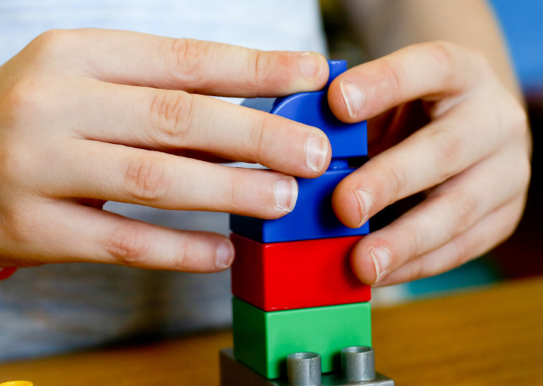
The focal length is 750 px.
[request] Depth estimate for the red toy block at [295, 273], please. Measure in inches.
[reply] It's about 8.9 inches away.
